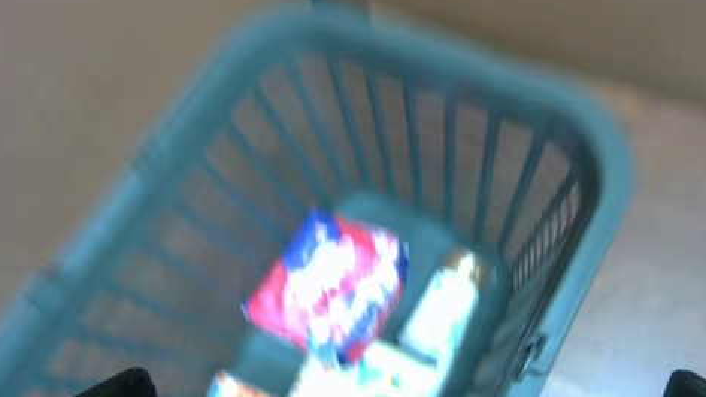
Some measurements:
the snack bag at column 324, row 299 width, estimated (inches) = 4.8
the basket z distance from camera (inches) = 17.3
